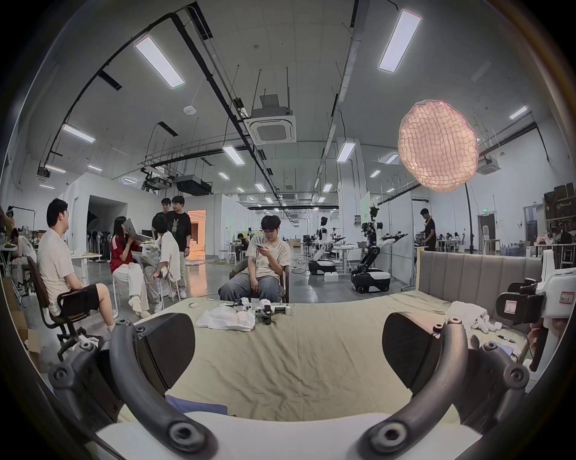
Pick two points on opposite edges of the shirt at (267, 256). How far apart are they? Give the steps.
True size ≈ 47.9 cm
Endpoints: (246, 255), (290, 258)
Apparent size = √((290 - 246)² + (258 - 255)²) = 44 px
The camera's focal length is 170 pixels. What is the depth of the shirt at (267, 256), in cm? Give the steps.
Distance = focal length × true size / apparent size = 170 × 47.9 / 44 = 185.1 cm
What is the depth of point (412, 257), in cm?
252.5
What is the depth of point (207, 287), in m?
3.22
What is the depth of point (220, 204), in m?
7.17
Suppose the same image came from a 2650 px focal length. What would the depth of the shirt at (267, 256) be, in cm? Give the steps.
Distance = focal length × true size / apparent size = 2650 × 47.9 / 44 = 2884.9 cm
